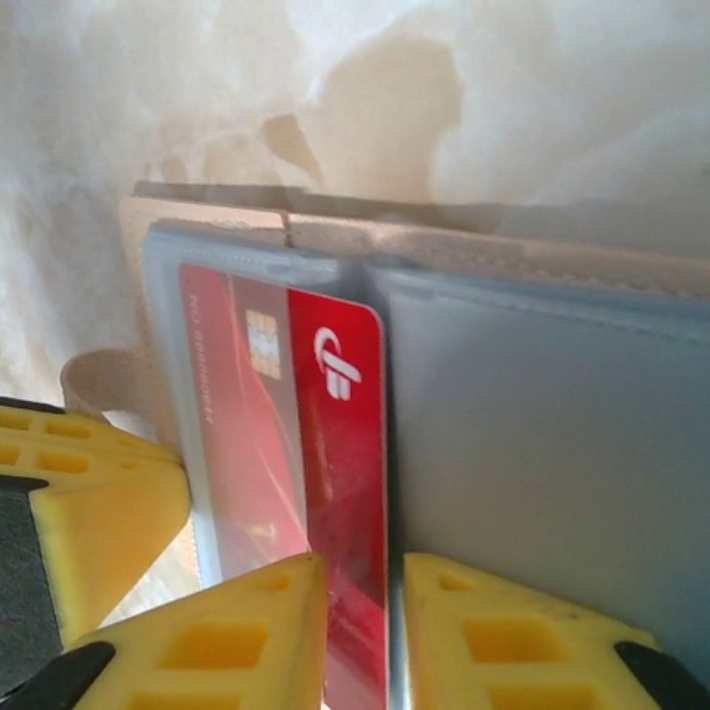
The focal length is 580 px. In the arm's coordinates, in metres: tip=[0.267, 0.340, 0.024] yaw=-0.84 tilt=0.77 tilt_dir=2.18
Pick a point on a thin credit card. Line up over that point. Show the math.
Thin credit card: pixel (289, 361)
Going straight down, the gripper lands at: (375, 574)
Gap right in the picture ≈ -0.019 m
Gap up in the picture ≈ 0.032 m
Picture right, in the arm's axes = (cos(yaw), sin(yaw)) = (cos(-0.84), sin(-0.84)) = (0.667, -0.745)
Picture up, in the arm's axes = (-sin(yaw), cos(yaw)) = (0.745, 0.667)
Move = gap right · picture right + gap up · picture up = -0.019 · (0.667, -0.745) + 0.032 · (0.745, 0.667) = (0.011, 0.035) m
Target = tip + move = (0.267, 0.340) + (0.011, 0.035) = (0.278, 0.375) m
Distance to move = √(0.011² + 0.035²) = 0.037 m
Lined up already (within 0.02 m)? 0.037 ≥ 0.02, so no
